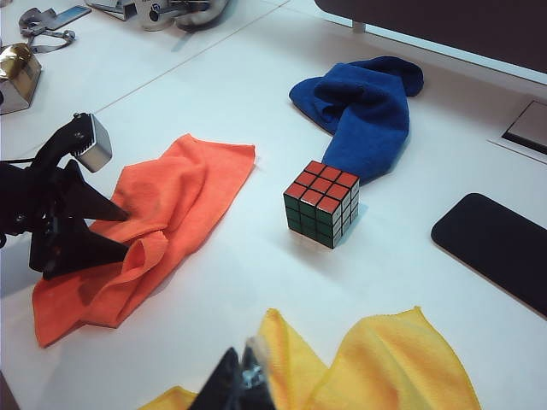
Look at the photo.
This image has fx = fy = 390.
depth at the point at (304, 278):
15.4 inches.
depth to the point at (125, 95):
26.0 inches.
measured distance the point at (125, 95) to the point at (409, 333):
22.7 inches.
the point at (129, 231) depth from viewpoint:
16.6 inches.
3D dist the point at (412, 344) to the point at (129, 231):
11.9 inches.
